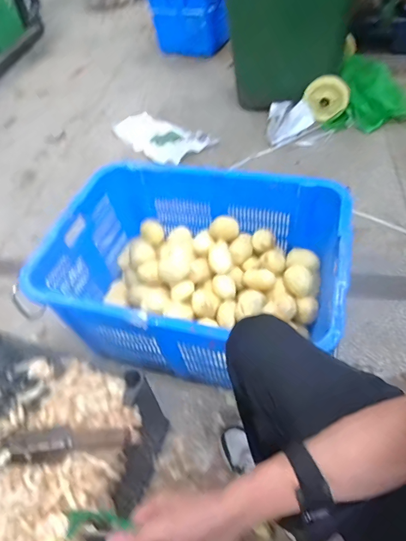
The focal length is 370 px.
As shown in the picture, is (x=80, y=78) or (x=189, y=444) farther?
(x=80, y=78)

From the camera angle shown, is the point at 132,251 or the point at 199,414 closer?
the point at 199,414

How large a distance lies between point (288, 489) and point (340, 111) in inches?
59.00

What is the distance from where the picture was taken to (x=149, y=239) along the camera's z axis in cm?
110.2

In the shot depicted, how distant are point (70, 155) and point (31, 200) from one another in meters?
0.290

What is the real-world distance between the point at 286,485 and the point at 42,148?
70.63 inches

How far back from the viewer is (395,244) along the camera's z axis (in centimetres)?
110.2

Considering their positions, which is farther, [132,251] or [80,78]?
[80,78]

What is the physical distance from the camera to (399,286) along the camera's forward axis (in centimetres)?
103.5

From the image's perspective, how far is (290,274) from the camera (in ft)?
3.092

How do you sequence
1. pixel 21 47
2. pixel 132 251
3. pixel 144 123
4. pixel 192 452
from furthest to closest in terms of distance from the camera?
1. pixel 21 47
2. pixel 144 123
3. pixel 132 251
4. pixel 192 452

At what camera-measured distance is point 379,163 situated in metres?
1.373

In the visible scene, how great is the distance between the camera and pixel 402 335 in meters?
0.939

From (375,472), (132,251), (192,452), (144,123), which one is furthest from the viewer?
(144,123)

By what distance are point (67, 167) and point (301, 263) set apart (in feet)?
4.067

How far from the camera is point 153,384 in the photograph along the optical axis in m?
0.979

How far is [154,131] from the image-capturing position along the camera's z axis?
1795 mm

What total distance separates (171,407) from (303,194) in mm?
625

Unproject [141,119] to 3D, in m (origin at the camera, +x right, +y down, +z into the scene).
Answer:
(-0.304, -0.744, 1.804)

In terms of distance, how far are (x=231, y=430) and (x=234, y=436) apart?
0.016 meters

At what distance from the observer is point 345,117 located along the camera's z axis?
1520 millimetres

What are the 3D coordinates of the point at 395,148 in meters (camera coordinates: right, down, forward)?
(0.727, -0.463, 1.387)

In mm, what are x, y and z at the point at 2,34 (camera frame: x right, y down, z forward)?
(-1201, -1417, 2198)
